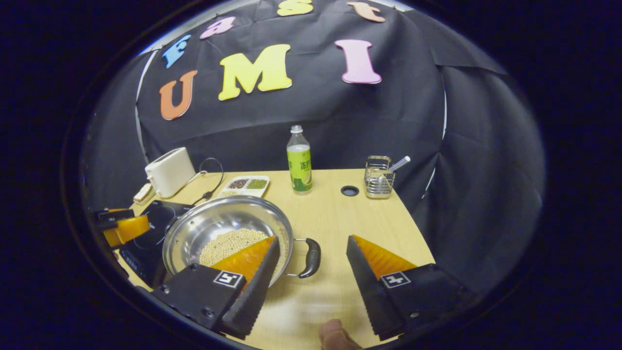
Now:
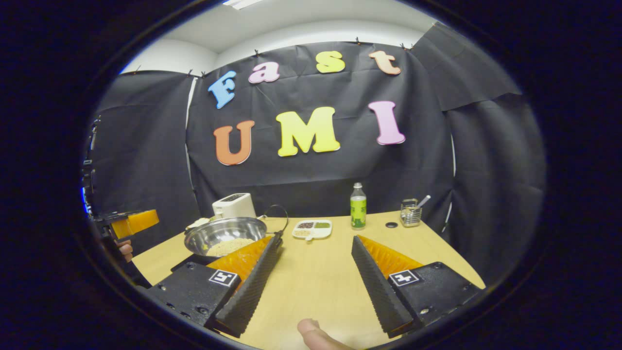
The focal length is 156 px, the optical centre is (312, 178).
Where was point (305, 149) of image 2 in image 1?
[248, 89]
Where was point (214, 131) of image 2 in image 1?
[160, 90]
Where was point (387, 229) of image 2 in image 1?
[343, 197]
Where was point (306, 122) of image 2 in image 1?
[253, 61]
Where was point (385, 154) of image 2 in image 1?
[352, 94]
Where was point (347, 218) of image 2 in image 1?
[289, 175]
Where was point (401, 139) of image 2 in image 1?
[376, 79]
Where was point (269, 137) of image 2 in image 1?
[211, 82]
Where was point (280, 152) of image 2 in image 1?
[220, 96]
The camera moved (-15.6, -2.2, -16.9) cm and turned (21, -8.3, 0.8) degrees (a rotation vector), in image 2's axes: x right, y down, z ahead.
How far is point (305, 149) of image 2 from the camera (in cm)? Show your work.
Same point in image 1: (248, 89)
Lens distortion: too large to triangulate
Depth by eye ~ 86.9 cm
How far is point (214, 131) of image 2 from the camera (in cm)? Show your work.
Same point in image 1: (160, 90)
Lens distortion: too large to triangulate
Depth by eye ~ 84.7 cm
